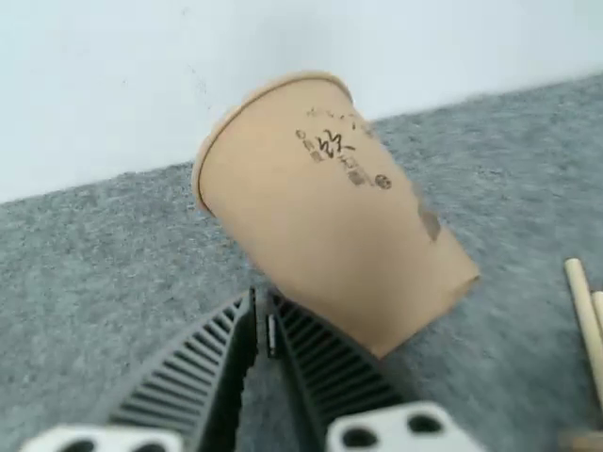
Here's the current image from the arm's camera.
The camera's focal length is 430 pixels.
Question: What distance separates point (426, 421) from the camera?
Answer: 7.6 centimeters

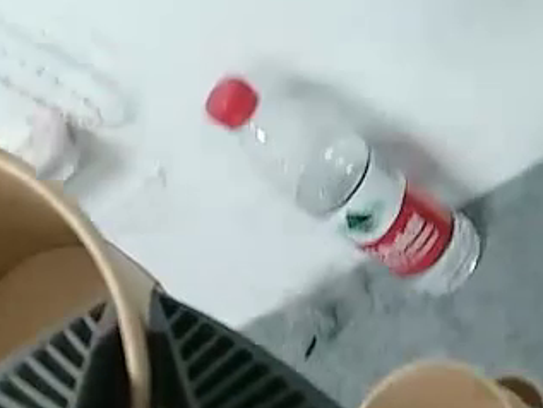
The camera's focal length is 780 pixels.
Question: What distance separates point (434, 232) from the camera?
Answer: 56.3 centimeters

